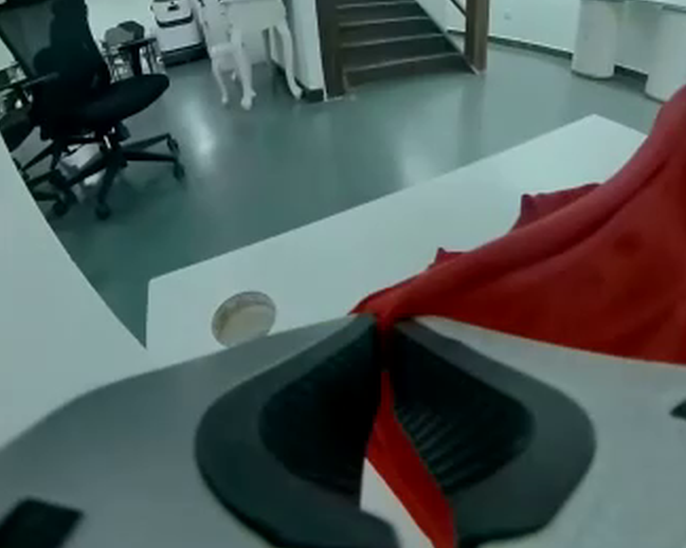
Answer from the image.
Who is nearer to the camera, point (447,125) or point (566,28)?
Point (447,125)
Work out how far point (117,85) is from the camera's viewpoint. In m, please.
1.21 metres
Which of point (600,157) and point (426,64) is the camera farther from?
Point (426,64)
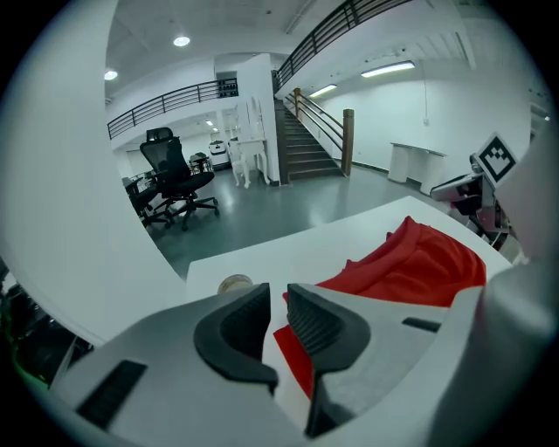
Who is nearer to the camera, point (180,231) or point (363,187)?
Point (180,231)
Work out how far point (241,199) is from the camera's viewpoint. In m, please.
1.79 metres
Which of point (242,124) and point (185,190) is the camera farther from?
Point (242,124)
